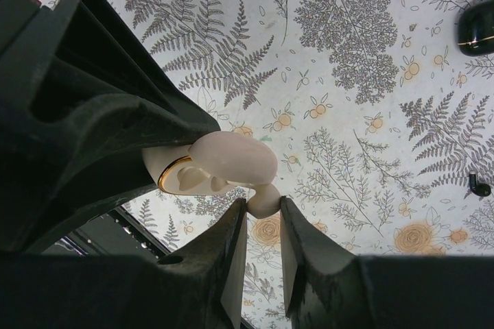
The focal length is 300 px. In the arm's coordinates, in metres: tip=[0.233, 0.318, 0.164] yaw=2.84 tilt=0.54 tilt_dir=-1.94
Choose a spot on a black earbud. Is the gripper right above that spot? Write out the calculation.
Black earbud: pixel (481, 188)
Spot straight below the gripper: (263, 204)
Gap right in the picture: about 0.240 m
Gap up in the picture: about -0.062 m (as if seen from straight overhead; perspective puts the point's pixel above the landing spot)
Picture right, in the arm's axes = (cos(yaw), sin(yaw)) = (cos(2.84), sin(2.84)) = (-0.955, 0.297)
Picture up, in the arm's axes = (-sin(yaw), cos(yaw)) = (-0.297, -0.955)
Move = gap right * picture right + gap up * picture up = 0.240 * (-0.955, 0.297) + (-0.062) * (-0.297, -0.955) = (-0.211, 0.130) m
Target = tip + move = (0.233, 0.318) + (-0.211, 0.130) = (0.022, 0.448) m
Distance to move = sqrt((-0.211)^2 + 0.130^2) = 0.248 m
Lined up (within 0.02 m)? 0.248 >= 0.02, so no
